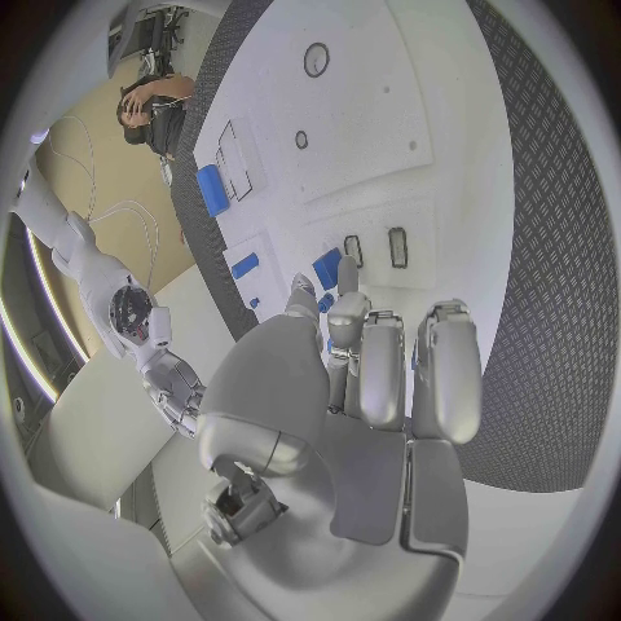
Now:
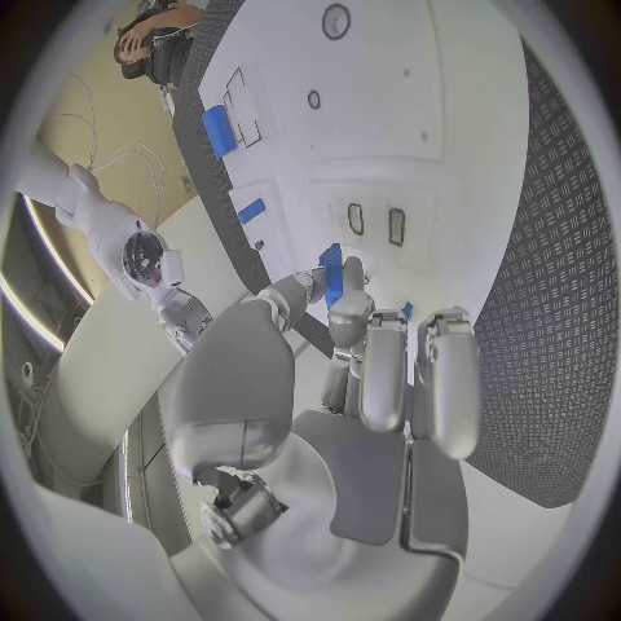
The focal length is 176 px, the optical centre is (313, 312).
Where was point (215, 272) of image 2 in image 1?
[212, 341]
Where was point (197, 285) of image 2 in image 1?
[194, 354]
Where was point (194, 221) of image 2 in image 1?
[191, 290]
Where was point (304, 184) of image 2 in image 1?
[297, 229]
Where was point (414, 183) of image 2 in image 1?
[409, 196]
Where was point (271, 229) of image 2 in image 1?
[265, 285]
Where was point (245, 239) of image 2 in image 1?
[239, 298]
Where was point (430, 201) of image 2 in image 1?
[428, 209]
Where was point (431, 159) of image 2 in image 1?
[422, 166]
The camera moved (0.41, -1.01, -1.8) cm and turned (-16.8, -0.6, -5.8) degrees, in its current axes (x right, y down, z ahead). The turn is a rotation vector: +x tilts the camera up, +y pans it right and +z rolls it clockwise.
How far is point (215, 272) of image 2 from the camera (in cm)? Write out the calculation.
Match in image 1: (212, 341)
Lens distortion: too large to triangulate
Estimated depth ≈ 137.0 cm
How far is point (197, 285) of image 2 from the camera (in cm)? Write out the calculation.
Match in image 1: (194, 354)
Lens distortion: too large to triangulate
Estimated depth ≈ 126.7 cm
